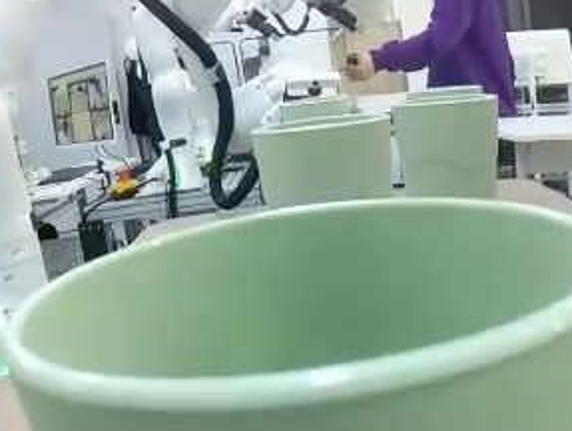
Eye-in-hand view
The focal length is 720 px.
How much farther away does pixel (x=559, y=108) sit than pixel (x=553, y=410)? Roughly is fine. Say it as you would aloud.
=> four thousand nine hundred eighty-three millimetres
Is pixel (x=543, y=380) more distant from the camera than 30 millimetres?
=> yes
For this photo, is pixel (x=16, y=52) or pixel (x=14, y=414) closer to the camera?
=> pixel (x=14, y=414)
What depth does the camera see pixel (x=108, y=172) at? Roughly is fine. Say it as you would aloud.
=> two thousand nine hundred ninety-two millimetres
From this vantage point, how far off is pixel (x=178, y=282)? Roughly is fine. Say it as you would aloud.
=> one hundred nineteen millimetres
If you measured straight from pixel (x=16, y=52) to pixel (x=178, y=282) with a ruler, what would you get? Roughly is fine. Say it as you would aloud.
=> eight hundred sixty-four millimetres
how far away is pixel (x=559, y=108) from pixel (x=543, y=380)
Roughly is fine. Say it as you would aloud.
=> five thousand four hundred thirty-seven millimetres
